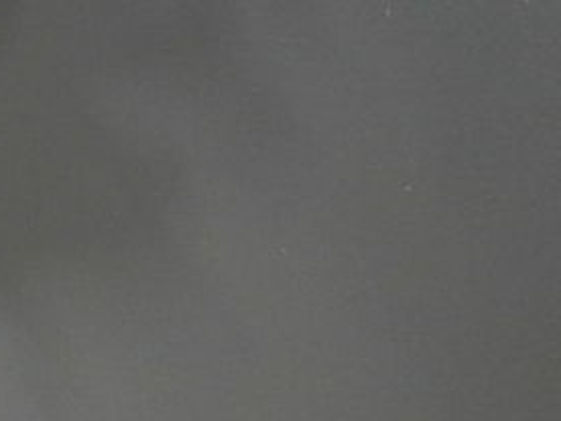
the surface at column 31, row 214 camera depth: 38.8 centimetres
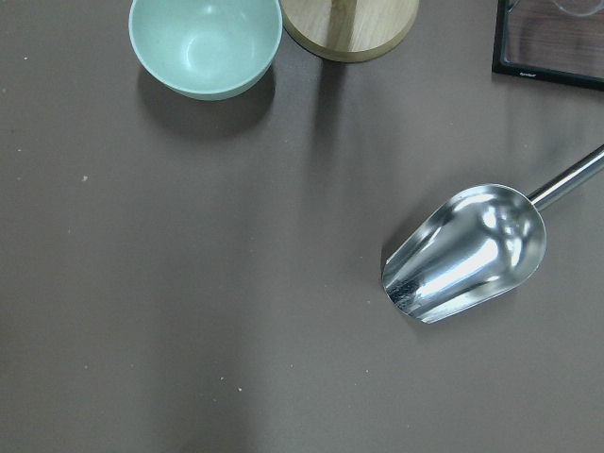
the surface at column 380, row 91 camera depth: 44.3 centimetres
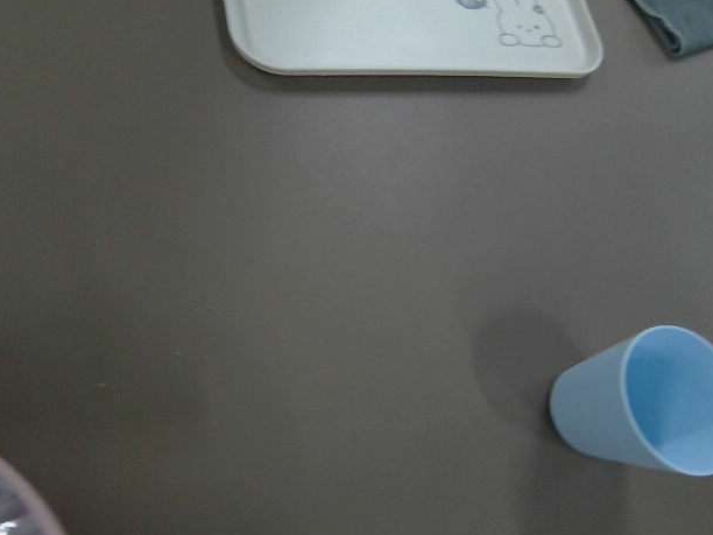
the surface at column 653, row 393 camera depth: 33.3 centimetres
